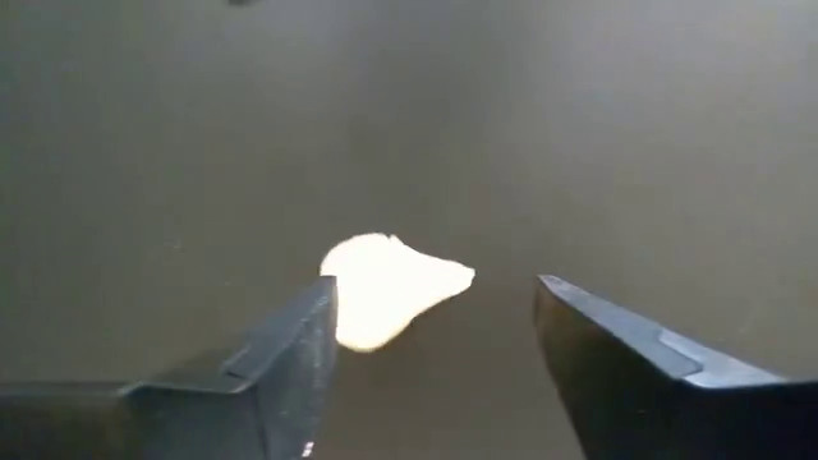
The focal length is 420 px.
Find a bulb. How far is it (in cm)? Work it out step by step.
Position in the image: (382, 288)
Edges: (359, 236), (414, 317)
Apparent span = √((414 - 359)² + (317 - 236)²) = 98 px
Real span ≈ 4.4 cm
Distance from the camera = focal length × real span / apparent span = 420 × 4.4 / 98 = 18.9 cm
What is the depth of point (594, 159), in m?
0.200
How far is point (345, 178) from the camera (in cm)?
20.3
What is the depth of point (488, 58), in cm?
21.7
